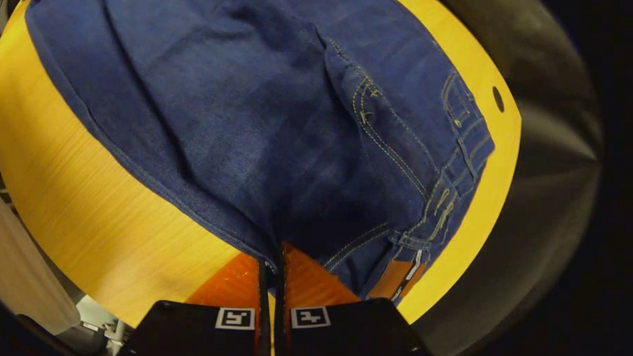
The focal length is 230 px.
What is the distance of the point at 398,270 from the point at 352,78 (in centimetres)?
16.7

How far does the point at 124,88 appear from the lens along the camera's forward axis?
91 millimetres

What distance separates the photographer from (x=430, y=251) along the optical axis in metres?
0.169

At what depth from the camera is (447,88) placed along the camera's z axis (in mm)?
196

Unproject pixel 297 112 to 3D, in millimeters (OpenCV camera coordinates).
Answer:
(-11, -46, 133)

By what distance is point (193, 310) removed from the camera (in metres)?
0.061

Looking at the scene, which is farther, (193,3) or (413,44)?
(413,44)

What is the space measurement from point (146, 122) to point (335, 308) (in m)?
0.146

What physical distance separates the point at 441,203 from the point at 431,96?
4.29 inches

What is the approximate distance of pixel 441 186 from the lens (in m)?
0.163

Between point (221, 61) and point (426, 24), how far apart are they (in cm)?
30.5

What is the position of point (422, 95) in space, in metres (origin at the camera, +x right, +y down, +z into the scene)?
(0.101, -0.079, 0.174)

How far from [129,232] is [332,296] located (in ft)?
0.440

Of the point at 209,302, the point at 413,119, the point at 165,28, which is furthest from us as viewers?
the point at 413,119

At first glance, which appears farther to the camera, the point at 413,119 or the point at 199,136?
the point at 413,119

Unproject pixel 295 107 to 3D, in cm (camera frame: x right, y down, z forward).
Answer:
(-1.2, -4.9, 13.2)

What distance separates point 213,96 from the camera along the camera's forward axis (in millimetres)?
114

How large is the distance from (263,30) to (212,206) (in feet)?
0.444

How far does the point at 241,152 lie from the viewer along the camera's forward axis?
0.122m

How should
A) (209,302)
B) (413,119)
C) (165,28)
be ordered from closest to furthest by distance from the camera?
(209,302), (165,28), (413,119)

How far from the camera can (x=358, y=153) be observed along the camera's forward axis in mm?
144

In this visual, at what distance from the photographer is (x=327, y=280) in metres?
0.100
